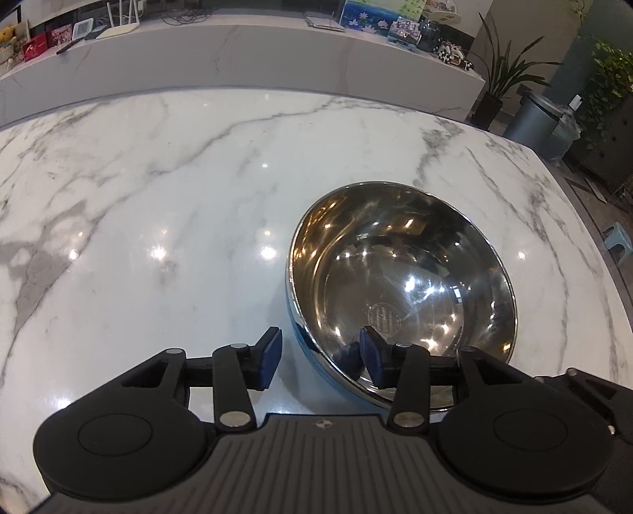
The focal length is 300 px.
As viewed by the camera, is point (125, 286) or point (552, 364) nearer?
point (125, 286)

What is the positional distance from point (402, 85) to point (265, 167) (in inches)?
50.17

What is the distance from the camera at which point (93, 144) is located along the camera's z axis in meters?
0.23

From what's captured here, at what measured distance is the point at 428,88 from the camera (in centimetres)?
119.9

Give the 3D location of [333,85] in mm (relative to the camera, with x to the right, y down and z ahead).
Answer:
(50, -806, 1166)

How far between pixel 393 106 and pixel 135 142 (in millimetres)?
354

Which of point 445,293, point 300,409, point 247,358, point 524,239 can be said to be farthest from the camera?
point 524,239

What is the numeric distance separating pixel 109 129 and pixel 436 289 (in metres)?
0.37

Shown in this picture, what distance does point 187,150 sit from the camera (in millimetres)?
250

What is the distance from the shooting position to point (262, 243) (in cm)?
21.2

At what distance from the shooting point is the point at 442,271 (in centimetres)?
19.5

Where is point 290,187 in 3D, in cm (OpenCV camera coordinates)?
(-2.7, -6.5, 24.9)

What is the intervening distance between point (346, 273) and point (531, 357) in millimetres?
192

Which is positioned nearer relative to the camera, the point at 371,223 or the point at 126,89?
the point at 371,223

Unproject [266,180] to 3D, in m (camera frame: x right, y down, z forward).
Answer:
(-0.049, -0.073, 0.248)

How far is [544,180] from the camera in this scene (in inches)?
16.41

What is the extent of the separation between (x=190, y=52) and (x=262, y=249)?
3.969ft

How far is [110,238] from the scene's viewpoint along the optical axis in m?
0.18

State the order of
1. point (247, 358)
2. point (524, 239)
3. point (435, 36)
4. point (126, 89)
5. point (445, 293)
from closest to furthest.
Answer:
point (247, 358) < point (445, 293) < point (524, 239) < point (126, 89) < point (435, 36)

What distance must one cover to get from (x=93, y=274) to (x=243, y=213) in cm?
12.7

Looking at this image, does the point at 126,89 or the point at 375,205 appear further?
the point at 126,89

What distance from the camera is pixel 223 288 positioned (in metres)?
0.19

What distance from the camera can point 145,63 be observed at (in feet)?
2.84
